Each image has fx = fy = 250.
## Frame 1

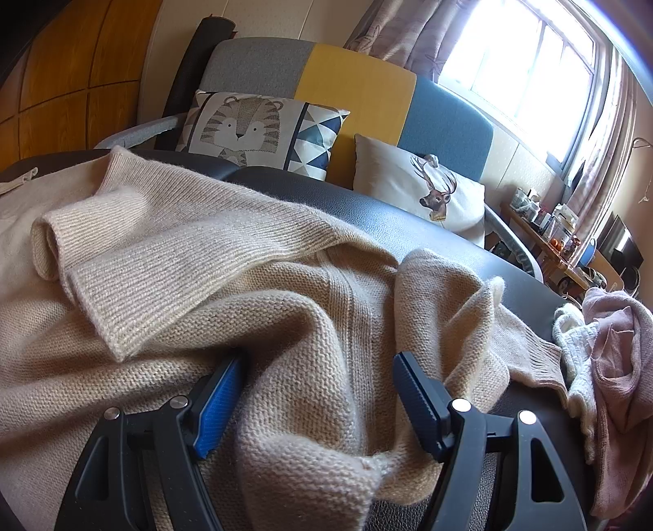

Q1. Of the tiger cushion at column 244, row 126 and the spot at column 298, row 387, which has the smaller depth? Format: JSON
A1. {"value": "spot at column 298, row 387"}

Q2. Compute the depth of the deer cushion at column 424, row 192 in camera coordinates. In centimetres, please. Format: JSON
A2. {"value_cm": 64.4}

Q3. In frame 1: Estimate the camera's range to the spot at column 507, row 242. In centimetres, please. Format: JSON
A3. {"value_cm": 62.0}

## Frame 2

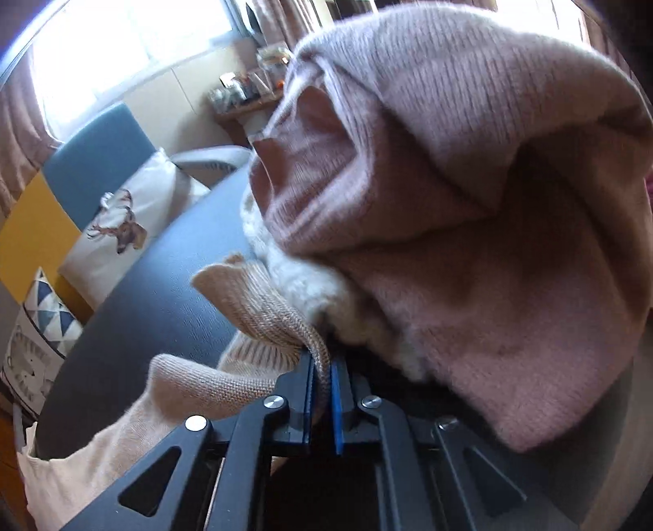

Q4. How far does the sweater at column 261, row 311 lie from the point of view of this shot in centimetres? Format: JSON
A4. {"value_cm": 11.5}

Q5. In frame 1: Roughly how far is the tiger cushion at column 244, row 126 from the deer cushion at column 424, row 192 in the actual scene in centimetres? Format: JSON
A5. {"value_cm": 55.9}

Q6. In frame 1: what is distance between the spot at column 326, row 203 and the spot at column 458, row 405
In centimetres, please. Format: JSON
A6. {"value_cm": 27.4}

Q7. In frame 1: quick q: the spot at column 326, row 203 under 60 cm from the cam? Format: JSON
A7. {"value": true}

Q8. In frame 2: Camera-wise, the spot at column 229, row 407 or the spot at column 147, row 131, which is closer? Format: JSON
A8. {"value": "spot at column 229, row 407"}

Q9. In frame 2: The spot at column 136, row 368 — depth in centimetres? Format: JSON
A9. {"value_cm": 17.0}

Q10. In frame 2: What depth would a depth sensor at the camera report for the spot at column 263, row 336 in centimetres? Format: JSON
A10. {"value_cm": 11.5}

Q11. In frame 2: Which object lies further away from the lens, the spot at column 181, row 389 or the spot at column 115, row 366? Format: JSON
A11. {"value": "spot at column 115, row 366"}

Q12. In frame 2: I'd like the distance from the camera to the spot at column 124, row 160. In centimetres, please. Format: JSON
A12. {"value_cm": 53.9}

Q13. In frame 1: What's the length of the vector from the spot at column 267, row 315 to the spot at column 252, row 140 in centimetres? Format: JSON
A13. {"value_cm": 69.0}

